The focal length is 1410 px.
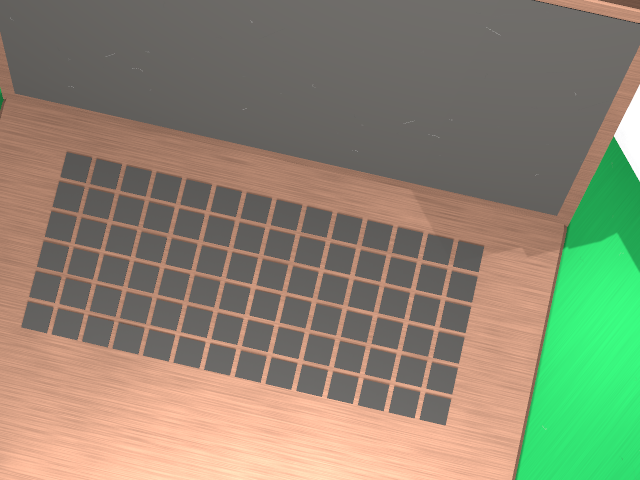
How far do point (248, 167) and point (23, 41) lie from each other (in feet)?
0.510

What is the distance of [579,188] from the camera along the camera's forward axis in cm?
82.3

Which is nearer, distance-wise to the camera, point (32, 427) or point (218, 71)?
point (218, 71)

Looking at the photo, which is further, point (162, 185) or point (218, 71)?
point (162, 185)

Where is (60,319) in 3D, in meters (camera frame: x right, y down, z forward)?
(-0.157, 0.048, 0.856)

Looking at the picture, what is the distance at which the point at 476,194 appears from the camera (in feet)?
2.802

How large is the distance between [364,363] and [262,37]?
215 mm

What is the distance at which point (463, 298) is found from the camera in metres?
0.857

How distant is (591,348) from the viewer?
0.865 m

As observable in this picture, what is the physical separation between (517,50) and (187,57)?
189 mm

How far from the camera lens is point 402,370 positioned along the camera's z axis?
0.851m

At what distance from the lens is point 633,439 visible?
85.8 centimetres

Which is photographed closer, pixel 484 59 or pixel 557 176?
pixel 484 59

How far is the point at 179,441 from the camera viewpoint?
2.776 ft

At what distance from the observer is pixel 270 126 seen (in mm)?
836

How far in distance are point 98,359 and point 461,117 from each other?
264 mm

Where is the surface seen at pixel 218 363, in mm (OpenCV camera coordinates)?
(-61, 75, 852)
